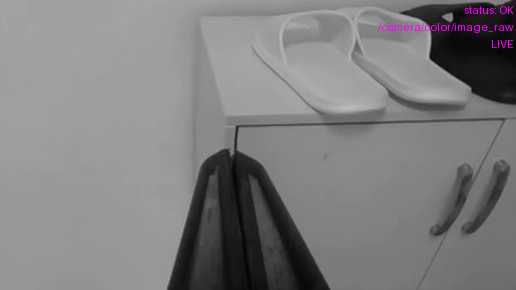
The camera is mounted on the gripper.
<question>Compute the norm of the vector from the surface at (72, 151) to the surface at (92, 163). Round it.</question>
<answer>4 centimeters</answer>
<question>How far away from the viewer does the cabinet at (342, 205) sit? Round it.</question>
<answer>49 centimeters</answer>
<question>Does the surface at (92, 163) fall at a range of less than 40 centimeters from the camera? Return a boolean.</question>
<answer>false</answer>
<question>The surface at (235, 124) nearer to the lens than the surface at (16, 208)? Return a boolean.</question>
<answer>true</answer>
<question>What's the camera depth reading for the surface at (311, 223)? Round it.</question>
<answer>49 centimeters</answer>
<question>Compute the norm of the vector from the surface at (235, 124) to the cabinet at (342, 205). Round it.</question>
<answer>17 centimeters</answer>
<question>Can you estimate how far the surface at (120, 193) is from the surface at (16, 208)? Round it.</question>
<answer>20 centimeters</answer>
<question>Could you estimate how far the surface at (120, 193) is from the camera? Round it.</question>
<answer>79 centimeters</answer>
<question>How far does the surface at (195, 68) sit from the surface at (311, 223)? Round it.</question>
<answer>33 centimeters</answer>
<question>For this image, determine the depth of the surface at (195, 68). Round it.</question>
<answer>69 centimeters</answer>
